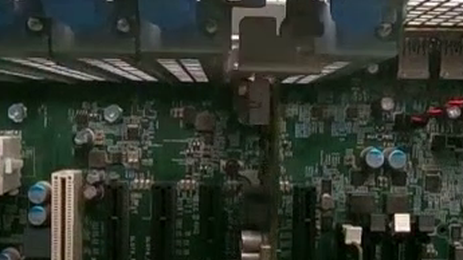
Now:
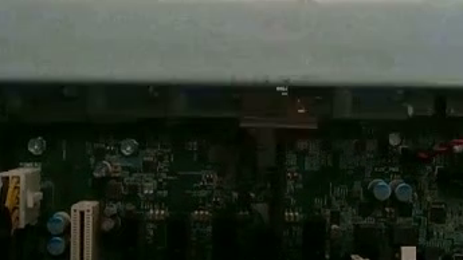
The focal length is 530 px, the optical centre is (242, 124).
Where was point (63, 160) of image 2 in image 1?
[45, 127]
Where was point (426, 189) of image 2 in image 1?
[420, 157]
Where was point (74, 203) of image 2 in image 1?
[55, 170]
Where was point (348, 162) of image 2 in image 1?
[339, 129]
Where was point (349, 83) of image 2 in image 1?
out of view
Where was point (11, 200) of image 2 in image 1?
out of view
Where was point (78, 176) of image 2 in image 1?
[60, 144]
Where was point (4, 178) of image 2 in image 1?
out of view
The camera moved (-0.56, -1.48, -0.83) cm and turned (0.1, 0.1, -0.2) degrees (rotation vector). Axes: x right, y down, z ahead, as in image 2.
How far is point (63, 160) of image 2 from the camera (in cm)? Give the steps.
Match in image 1: (45, 127)
Lens distortion: small
With the camera's turn undone = (45, 127) rotated by (-0.1, -0.1, 0.2) degrees = (44, 127)
Disparity in y = 127 - 160 = -33 px
Pixels from centre = 127 - 124 = 3 px
Depth = (focal length × move down - pixels from centre × move ahead) / disparity = (530 × (-1.48) - 3 × (-0.83)) / (-33) = (-784.4 - (-2.49)) / (-33) = -781.91 / (-33) = 23.7 cm
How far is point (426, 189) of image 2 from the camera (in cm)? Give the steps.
Match in image 1: (420, 157)
Lens distortion: small
With the camera's turn undone = (420, 157) rotated by (-0.1, -0.1, 0.2) degrees = (419, 159)
Disparity in y = 159 - 189 = -30 px
Pixels from centre = 159 - 124 = 35 px
Depth = (focal length × move down - pixels from centre × move ahead) / disparity = (530 × (-1.48) - 35 × (-0.83)) / (-30) = (-784.4 - (-29.05)) / (-30) = -755.35 / (-30) = 25.2 cm
